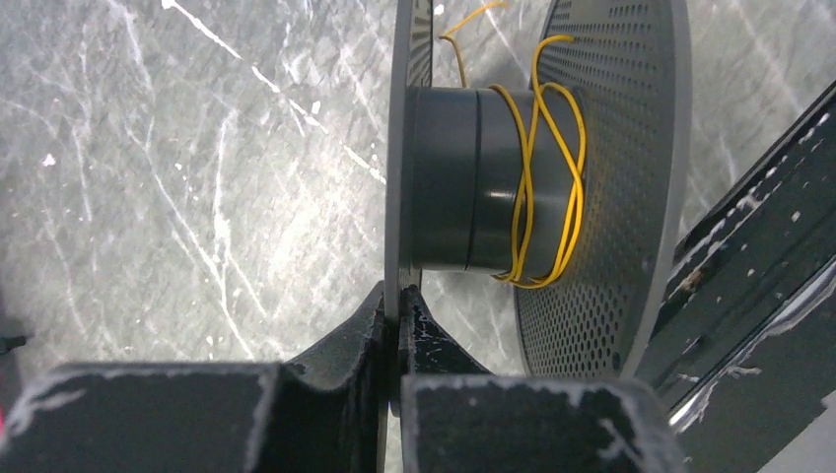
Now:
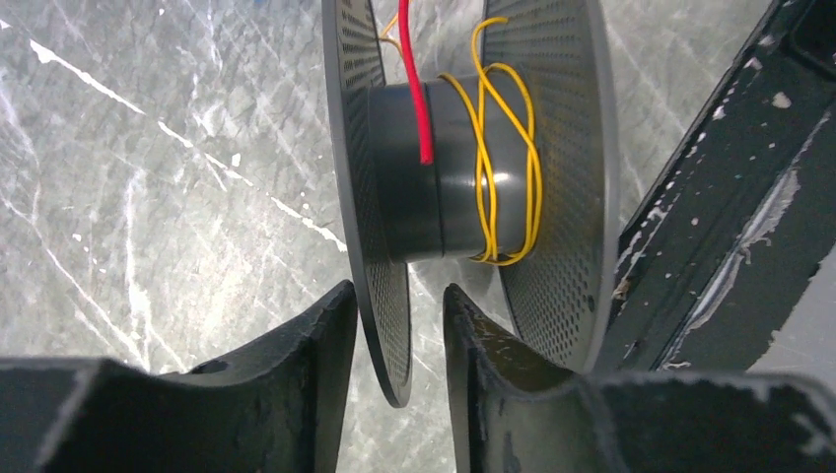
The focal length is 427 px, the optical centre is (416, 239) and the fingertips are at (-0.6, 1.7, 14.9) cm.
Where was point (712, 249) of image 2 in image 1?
[813, 250]
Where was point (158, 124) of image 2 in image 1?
[252, 69]
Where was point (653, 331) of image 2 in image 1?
[722, 330]
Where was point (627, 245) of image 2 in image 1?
[706, 234]
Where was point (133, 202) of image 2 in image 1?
[225, 139]
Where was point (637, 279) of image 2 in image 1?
[712, 271]
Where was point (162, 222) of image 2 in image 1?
[247, 159]
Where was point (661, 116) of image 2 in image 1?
[774, 92]
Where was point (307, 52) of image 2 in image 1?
[391, 5]
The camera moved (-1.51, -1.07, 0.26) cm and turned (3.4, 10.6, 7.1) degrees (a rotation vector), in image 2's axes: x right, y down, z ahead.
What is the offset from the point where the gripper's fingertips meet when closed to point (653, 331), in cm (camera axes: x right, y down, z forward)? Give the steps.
Match in image 1: (722, 330)
Lens distortion: small, but the point shifts too little to triangulate reliably
Depth ≈ 28.9 cm
Right of the camera ≈ 16.2 cm
Down from the camera ≈ 6.3 cm
Offset = (right, down, depth) − fingertips = (16.2, 6.3, 28.9) − (-0.6, 1.7, 14.9) = (16.8, 4.6, 14.0) cm
Would closing now pinch that exact spot? no
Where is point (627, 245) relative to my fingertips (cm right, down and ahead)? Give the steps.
Match in image 1: (706, 234)
Lens distortion: small, but the point shifts too little to triangulate reliably
Depth ≈ 29.2 cm
Right of the camera = (x − centre x) × depth ÷ focal length = (627 − 416) × 29.2 ÷ 427 = 14.4 cm
Down from the camera = (y − centre y) × depth ÷ focal length = (245 − 239) × 29.2 ÷ 427 = 0.4 cm
Offset = (right, down, depth) − fingertips = (14.4, 0.4, 29.2) − (-0.6, 1.7, 14.9) = (15.0, -1.3, 14.3) cm
Would closing now pinch that exact spot? no
